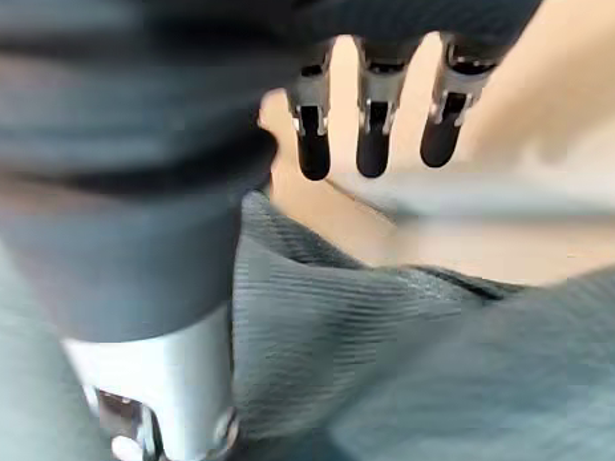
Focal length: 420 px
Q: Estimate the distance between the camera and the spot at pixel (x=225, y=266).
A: ~6.4cm
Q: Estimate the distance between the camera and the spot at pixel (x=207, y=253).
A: ~5.9cm
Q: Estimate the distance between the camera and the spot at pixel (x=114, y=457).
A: ~7.9cm
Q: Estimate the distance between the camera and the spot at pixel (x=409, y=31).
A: ~6.8cm
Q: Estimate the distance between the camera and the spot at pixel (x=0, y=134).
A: ~4.6cm
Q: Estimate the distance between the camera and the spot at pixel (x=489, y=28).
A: ~7.2cm
